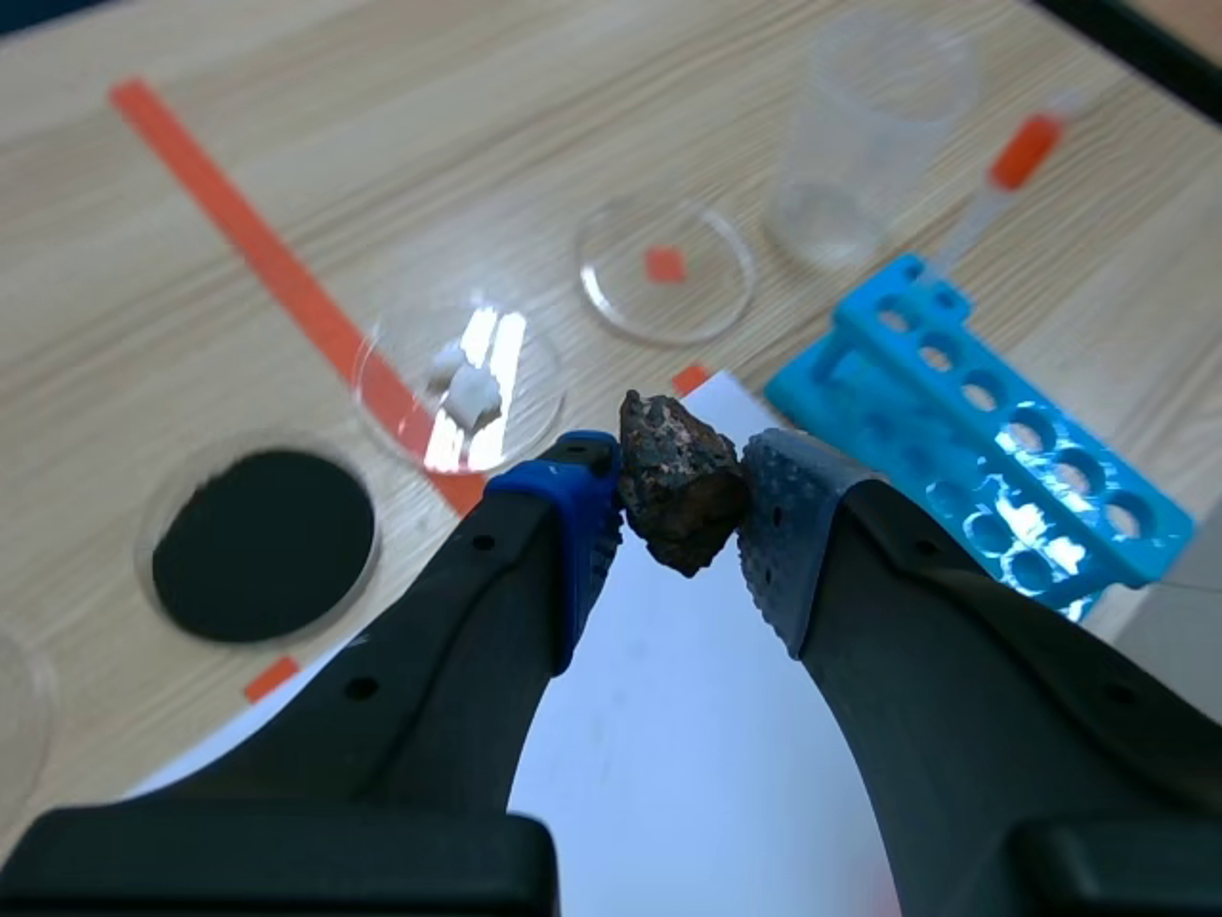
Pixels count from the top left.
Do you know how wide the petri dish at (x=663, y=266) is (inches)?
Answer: 3.6
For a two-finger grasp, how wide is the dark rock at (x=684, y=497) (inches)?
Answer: 1.0
